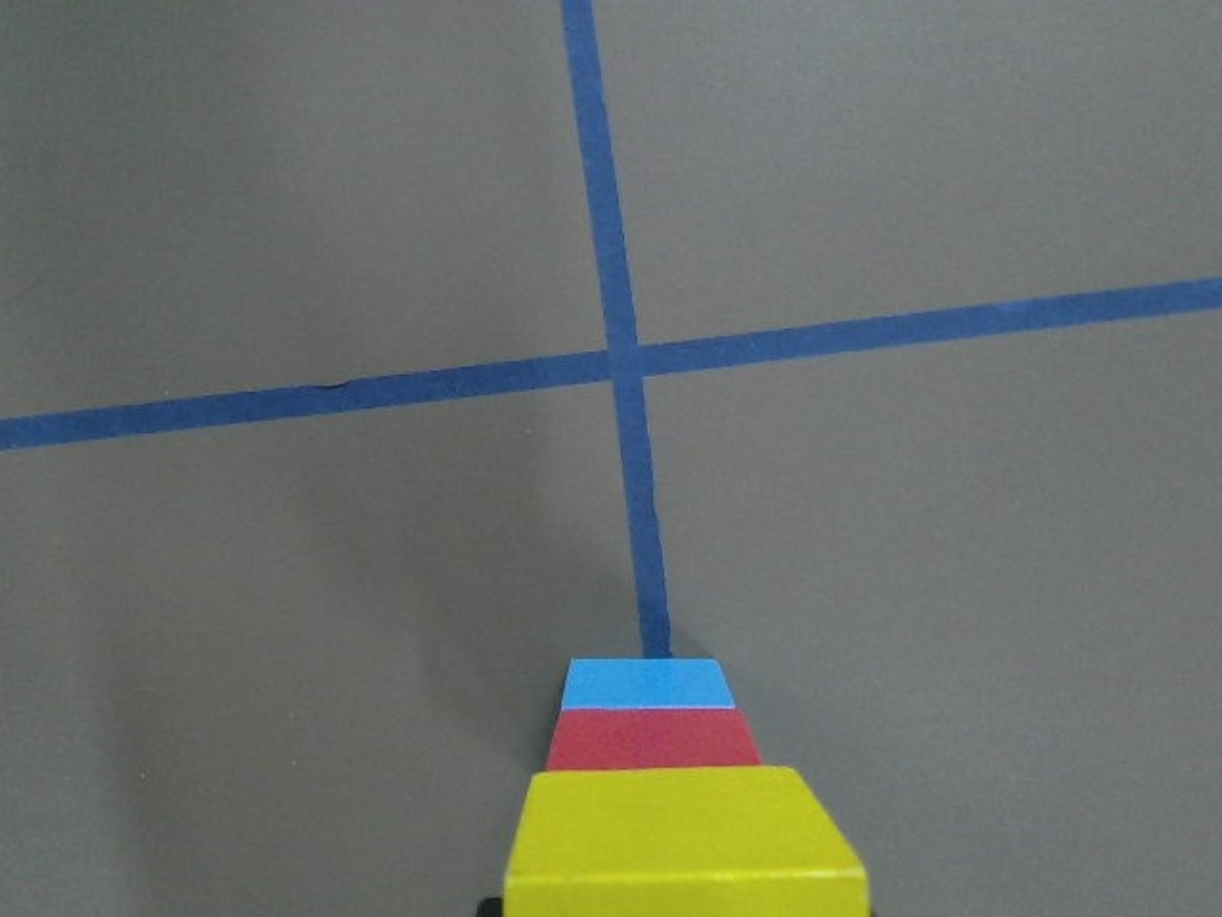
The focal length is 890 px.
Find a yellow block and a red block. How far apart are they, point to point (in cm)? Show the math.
Yellow block: at (711, 841), depth ≈ 14.2 cm
Red block: at (596, 740), depth ≈ 22.1 cm
Gap in the image plane ≈ 2.1 cm
Depth gap = 22.1 - 14.2 = 7.9 cm
Distance = sqrt(gap in the image plane^2 + depth gap^2) = sqrt(2.1^2 + 7.9^2) = 8.2 cm
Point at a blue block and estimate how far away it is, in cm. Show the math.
Location: (600, 682)
Opposite edges: (565, 684), (726, 683)
Size in the image = sqrt((726 - 565)^2 + (684 - 683)^2) = 161 px
Physical size ≈ 4.8 cm
Depth = focal length * physical size / size in the image = 890 * 4.8 / 161 = 26.5 cm
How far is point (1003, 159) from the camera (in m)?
0.288
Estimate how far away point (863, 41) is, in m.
0.286
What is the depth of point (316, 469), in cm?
29.0
